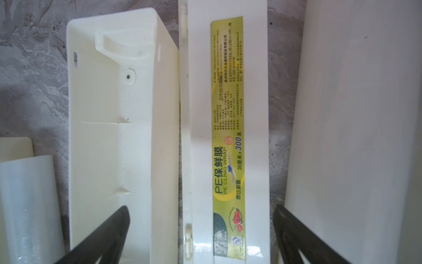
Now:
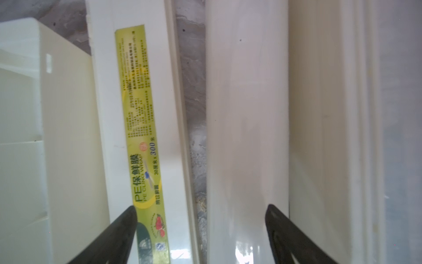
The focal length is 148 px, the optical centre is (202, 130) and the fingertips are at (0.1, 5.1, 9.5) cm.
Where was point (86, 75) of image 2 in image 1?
[175, 65]
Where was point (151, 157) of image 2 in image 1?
[236, 151]
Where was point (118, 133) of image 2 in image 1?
[205, 124]
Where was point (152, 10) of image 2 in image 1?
[253, 0]
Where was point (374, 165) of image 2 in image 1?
out of view
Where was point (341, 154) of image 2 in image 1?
out of view
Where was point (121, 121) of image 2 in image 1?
[208, 113]
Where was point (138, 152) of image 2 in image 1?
[222, 145]
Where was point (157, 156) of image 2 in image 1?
[243, 152]
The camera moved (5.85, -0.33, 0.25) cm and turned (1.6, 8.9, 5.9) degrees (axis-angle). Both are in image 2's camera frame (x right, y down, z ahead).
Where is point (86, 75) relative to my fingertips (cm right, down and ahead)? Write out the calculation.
Same point in image 1: (175, 65)
Lens distortion: small
Without the rotation = (175, 65) rotated by (-1.6, -8.9, -5.9) degrees = (144, 71)
Shift in x = 144 - 86 = 58 px
Pixels from centre = 144 - 202 = -58 px
Depth = (focal length × move right - pixels from centre × move ahead) / shift = (148 × 5.85 - (-58) × 0.25) / 58 = (865.8 - (-14.5)) / 58 = 880.3 / 58 = 15.2 cm
Right of the camera ≈ -11.9 cm
Down from the camera ≈ -5.2 cm
Offset = (right, down, depth) - fingertips = (-11.9, -5.2, 15.2) - (0.1, 5.1, 9.5) = (-12.0, -10.3, 5.7) cm
Between the fingers? no
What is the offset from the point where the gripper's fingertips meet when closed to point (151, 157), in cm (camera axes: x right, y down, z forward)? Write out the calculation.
Same point in image 1: (236, 151)
Lens distortion: small
Without the rotation = (236, 151) rotated by (-1.6, -8.9, -5.9) degrees = (215, 152)
Shift in x = 215 - 151 = 64 px
Pixels from centre = 215 - 202 = 13 px
Depth = (focal length × move right - pixels from centre × move ahead) / shift = (148 × 5.85 - 13 × 0.25) / 64 = (865.8 - 3.25) / 64 = 862.55 / 64 = 13.5 cm
Right of the camera ≈ -4.6 cm
Down from the camera ≈ 2.3 cm
Offset = (right, down, depth) - fingertips = (-4.6, 2.3, 13.5) - (0.1, 5.1, 9.5) = (-4.7, -2.8, 4.0) cm
Between the fingers? no
